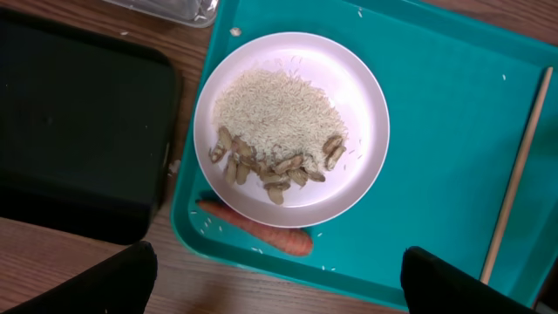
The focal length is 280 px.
<question>What's the minimum gripper opening that fits around the white plate at x=291, y=51? Tell me briefly.</question>
<answer>I'd say 7.4 in.</answer>
<question>what is distance of the teal tray at x=456, y=68 to the camera
Tell me briefly.</question>
<answer>Roughly 10.9 in from the viewpoint.</answer>
